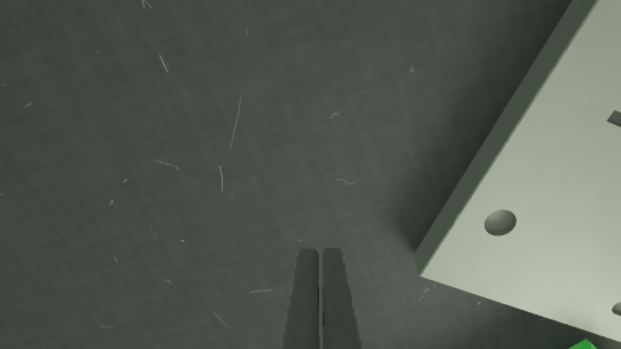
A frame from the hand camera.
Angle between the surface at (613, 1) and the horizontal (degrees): 0 deg
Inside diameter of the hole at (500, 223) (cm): 1.2cm
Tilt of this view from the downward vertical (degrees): 30 deg
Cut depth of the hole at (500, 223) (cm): 0.4cm
